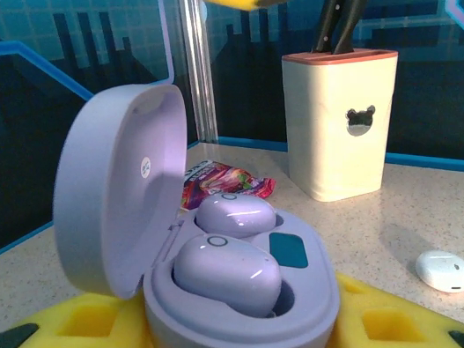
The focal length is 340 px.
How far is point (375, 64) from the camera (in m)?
0.434
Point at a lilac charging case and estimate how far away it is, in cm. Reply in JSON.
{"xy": [120, 233], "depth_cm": 6.5}
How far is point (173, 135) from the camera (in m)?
0.095
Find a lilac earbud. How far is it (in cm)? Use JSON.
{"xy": [225, 269], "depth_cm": 6.2}
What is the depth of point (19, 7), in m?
0.477
